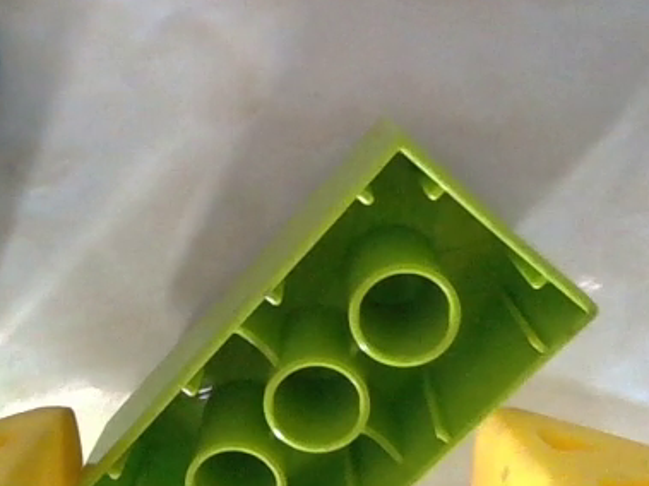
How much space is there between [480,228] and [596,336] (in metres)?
0.027

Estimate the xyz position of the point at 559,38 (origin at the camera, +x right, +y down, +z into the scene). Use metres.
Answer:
(0.032, -0.028, 0.092)

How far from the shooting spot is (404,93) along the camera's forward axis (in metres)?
0.094

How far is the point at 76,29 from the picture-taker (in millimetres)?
91

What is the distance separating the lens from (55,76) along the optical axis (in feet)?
0.305

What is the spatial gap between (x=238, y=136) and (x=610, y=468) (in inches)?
2.43

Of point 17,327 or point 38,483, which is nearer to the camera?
point 38,483

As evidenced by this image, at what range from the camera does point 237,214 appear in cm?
10.0

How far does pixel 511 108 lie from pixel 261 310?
45 millimetres

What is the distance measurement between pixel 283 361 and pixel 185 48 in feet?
0.148

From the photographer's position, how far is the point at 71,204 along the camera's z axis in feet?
0.325

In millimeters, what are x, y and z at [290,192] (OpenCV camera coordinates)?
(-5, -8, 99)

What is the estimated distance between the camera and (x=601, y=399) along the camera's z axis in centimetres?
10.9

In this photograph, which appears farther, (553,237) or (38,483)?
(553,237)

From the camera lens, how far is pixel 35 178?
0.321 ft

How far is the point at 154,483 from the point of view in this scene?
0.325 ft

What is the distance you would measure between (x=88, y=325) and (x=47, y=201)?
0.069 feet

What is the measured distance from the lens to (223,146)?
0.317ft

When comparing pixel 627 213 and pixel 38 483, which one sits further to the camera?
pixel 627 213

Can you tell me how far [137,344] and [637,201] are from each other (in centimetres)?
7.8

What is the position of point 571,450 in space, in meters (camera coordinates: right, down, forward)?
(0.028, 0.024, 0.081)
